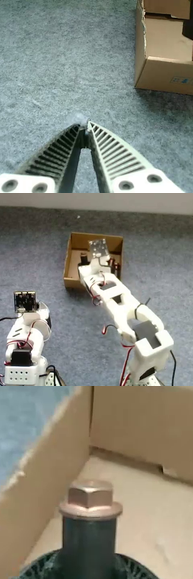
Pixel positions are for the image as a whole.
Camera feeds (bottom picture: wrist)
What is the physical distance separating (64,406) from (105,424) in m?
0.029

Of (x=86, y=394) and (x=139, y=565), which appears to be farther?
(x=86, y=394)

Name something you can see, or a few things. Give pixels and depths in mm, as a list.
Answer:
- cardboard box [173, 415]: 166 mm

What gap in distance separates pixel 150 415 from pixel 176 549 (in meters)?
0.072

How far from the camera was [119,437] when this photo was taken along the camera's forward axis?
0.622 feet

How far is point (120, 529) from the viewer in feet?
0.584

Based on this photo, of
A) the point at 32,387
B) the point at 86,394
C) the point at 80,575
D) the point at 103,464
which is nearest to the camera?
the point at 80,575

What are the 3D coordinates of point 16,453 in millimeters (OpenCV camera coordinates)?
(-54, -20, 223)

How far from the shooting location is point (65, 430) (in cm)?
17.6

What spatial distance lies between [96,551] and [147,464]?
10.8cm

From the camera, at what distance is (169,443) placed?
175mm

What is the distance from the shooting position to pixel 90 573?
0.103 m

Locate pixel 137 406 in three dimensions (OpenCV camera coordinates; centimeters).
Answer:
(2.2, -4.0, 17.2)

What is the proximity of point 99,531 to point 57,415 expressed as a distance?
3.36 inches

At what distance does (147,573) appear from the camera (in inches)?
4.11

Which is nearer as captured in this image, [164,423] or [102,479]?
[164,423]

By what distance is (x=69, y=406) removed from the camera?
17.3 cm

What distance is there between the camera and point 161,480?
0.629 ft
